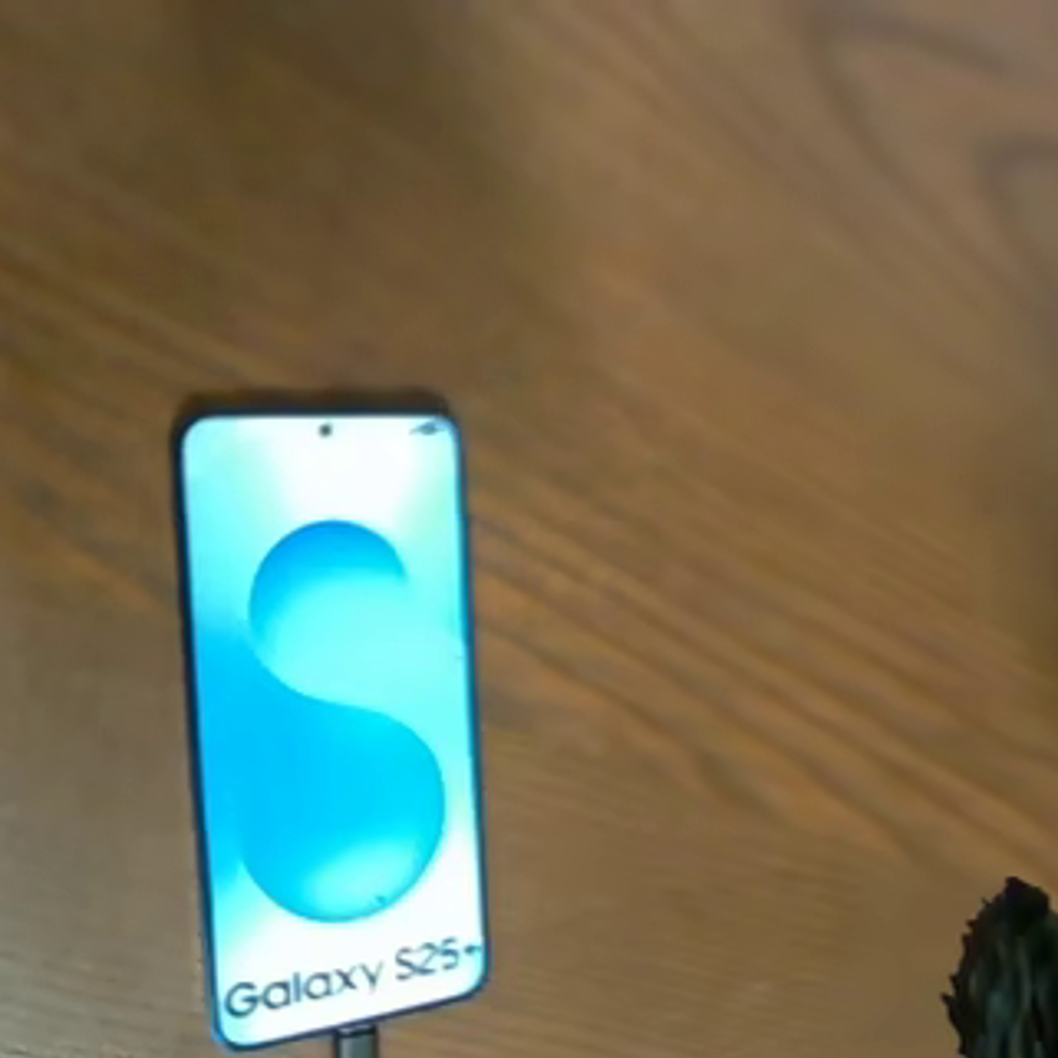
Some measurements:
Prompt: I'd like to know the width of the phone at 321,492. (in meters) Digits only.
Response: 0.074

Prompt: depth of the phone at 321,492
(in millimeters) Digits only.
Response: 267

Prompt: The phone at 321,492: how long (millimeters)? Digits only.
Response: 155

